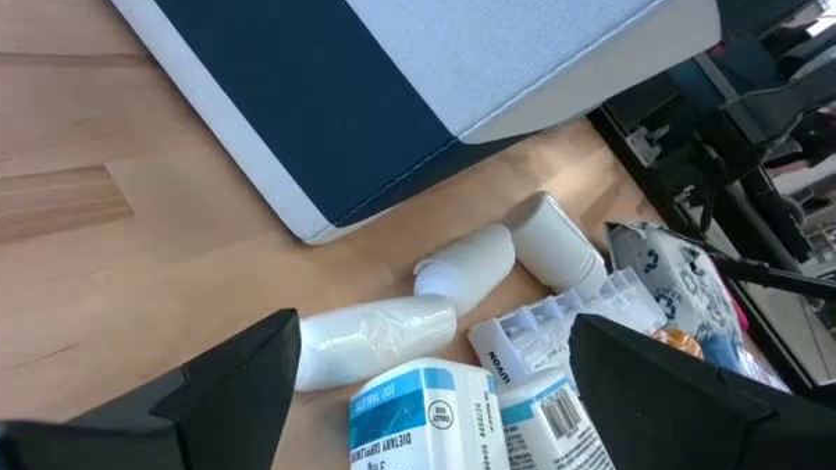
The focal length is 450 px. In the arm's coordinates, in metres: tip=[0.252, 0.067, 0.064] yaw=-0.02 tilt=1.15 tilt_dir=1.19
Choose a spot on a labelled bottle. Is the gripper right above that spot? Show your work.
Labelled bottle: pixel (424, 427)
Where the gripper would land: (299, 407)
Offset right in the picture ~ 0.025 m
Offset up in the picture ~ -0.010 m
Picture right, in the arm's axes = (cos(yaw), sin(yaw)) = (cos(-0.02), sin(-0.02)) = (1.000, -0.020)
Picture up, in the arm's axes = (-sin(yaw), cos(yaw)) = (0.020, 1.000)
Move = offset right * picture right + offset up * picture up = 0.025 * (1.000, -0.020) + (-0.010) * (0.020, 1.000) = (0.025, -0.011) m
Goal = tip + move = (0.252, 0.067) + (0.025, -0.011) = (0.277, 0.056) m
Distance to move = sqrt(0.025**2 + (-0.011)**2) = 0.027 m
Lined up (within 0.02 m)? 0.027 >= 0.02, so no
